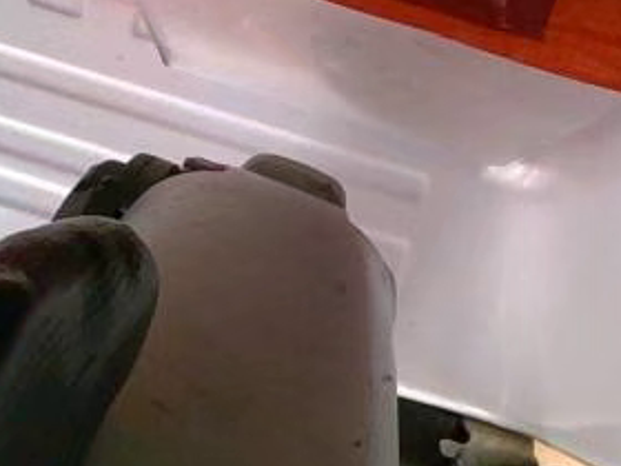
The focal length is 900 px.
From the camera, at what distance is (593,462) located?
1.139 feet

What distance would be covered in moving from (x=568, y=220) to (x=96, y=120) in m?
0.221

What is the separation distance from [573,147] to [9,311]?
0.330 m

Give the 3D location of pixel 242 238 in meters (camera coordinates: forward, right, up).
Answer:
(0.152, -0.011, -0.001)

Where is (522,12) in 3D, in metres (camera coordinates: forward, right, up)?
(0.138, 0.034, 0.035)

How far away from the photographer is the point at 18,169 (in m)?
0.422

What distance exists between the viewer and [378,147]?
42.3cm

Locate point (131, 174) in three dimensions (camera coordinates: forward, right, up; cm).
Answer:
(20.0, -3.9, 1.3)

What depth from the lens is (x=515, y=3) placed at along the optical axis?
137mm

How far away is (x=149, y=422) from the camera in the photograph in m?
0.106

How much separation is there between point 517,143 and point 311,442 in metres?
0.294

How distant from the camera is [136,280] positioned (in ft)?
0.328

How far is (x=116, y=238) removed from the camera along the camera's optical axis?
9.5 centimetres

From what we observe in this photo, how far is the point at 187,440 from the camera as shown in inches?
4.17

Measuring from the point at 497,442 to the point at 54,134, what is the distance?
0.256 meters

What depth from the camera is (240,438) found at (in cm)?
11.0
